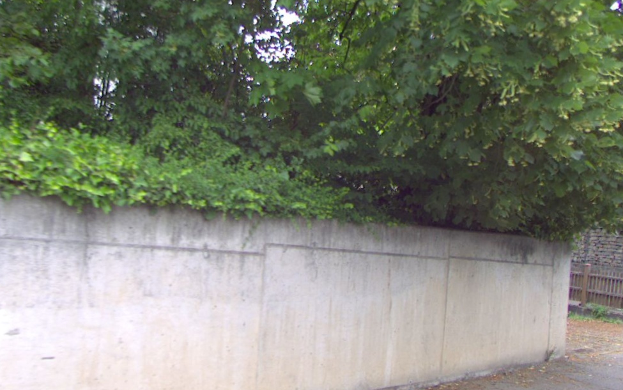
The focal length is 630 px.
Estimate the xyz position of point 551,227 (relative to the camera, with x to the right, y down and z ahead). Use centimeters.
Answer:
(300, 43, 865)

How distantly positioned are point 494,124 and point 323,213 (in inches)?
53.5

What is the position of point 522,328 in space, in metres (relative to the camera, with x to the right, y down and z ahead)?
(2.50, 1.56, 8.02)

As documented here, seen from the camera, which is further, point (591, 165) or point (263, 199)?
point (591, 165)

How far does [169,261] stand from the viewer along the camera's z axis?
4.01 meters

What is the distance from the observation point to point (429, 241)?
21.1 feet

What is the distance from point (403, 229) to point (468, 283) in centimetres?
136

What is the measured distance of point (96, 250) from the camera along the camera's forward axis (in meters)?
3.61

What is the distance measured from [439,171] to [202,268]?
3.16 m

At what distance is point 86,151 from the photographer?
372cm

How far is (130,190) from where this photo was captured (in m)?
3.71

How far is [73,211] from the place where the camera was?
3522mm

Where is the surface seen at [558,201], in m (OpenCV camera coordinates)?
(2.66, 0.09, 7.49)

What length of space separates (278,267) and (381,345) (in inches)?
61.7

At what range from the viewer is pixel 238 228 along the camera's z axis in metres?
4.49

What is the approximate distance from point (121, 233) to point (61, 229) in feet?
1.30

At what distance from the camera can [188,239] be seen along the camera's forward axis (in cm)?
413

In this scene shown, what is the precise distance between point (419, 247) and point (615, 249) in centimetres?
1414

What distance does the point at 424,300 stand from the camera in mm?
6364

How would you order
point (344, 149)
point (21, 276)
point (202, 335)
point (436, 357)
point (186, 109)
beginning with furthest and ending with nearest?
point (436, 357)
point (344, 149)
point (186, 109)
point (202, 335)
point (21, 276)

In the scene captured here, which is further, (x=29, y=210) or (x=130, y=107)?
(x=130, y=107)

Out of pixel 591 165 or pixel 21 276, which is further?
pixel 591 165

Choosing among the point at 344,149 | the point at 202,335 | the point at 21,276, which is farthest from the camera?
the point at 344,149
